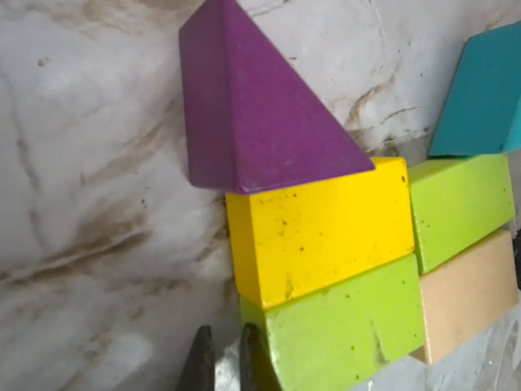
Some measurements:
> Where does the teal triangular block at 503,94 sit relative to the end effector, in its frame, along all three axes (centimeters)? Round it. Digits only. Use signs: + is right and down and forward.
10, -5, 6
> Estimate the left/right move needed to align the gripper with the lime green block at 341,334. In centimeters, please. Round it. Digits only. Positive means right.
3
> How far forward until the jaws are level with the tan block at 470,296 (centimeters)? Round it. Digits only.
3
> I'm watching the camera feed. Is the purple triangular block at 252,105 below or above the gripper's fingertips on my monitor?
above
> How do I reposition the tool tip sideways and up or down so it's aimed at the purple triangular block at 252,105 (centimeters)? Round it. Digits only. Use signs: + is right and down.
1, -6
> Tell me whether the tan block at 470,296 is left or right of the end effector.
right
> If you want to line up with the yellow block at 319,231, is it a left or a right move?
right
